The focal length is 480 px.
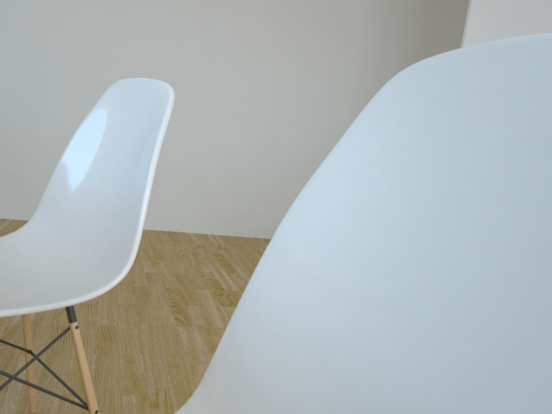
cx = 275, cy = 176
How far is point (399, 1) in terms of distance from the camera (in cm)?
395

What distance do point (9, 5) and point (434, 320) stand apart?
137 inches

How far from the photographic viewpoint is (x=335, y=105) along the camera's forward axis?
3880 millimetres

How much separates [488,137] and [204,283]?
233 centimetres

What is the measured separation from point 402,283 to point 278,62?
11.4ft

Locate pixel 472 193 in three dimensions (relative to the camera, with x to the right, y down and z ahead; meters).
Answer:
(0.13, 0.01, 0.31)

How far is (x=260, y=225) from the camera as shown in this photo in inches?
149

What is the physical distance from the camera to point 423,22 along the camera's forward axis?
160 inches

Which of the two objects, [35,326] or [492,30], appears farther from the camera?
[492,30]

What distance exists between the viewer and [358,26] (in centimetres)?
386

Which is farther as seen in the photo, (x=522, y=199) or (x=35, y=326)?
(x=35, y=326)

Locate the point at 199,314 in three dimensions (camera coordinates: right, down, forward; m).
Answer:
(-0.33, 0.60, 2.08)

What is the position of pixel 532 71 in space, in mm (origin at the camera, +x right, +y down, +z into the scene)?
(155, -64, 289)

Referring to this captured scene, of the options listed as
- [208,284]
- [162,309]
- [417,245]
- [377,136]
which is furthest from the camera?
[208,284]

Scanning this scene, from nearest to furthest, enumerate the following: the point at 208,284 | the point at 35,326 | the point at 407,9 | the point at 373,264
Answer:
the point at 373,264
the point at 35,326
the point at 208,284
the point at 407,9

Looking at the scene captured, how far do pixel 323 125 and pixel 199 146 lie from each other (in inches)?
40.3

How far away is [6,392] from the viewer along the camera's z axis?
1.32 metres

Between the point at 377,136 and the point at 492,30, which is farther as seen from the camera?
the point at 492,30

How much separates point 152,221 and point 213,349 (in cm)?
189

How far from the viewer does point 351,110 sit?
3.93 meters

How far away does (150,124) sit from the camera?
1.04 meters

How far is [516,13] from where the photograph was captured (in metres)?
2.69

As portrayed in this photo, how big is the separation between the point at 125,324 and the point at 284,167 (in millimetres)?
2143
